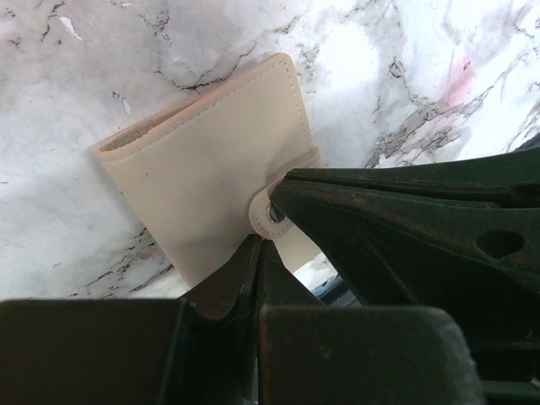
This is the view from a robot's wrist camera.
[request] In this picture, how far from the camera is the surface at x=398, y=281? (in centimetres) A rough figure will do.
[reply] around 11 centimetres
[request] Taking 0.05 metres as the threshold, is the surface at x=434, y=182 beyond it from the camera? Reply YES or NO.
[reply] YES
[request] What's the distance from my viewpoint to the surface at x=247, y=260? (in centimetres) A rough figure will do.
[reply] around 11 centimetres
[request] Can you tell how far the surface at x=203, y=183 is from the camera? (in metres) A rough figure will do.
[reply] around 0.12 metres
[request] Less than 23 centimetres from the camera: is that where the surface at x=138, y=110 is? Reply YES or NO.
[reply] YES
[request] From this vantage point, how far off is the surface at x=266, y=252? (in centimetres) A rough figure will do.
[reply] around 12 centimetres
